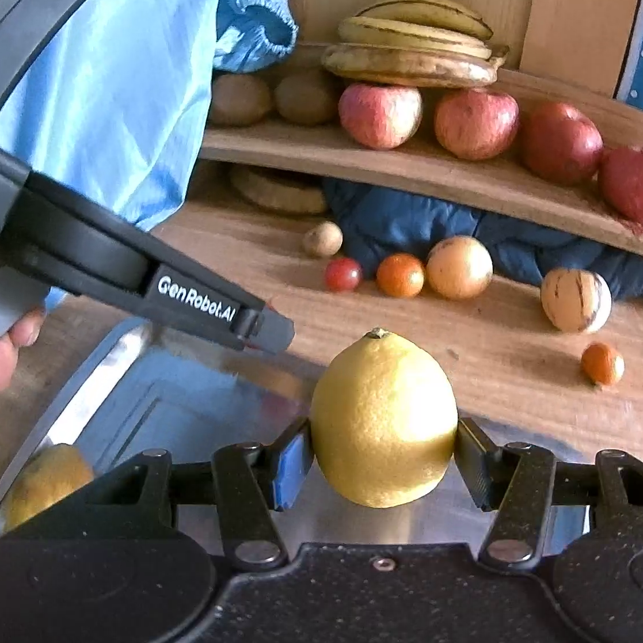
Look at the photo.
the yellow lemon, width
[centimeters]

4.8 cm

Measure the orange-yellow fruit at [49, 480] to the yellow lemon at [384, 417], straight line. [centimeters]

15.3 cm

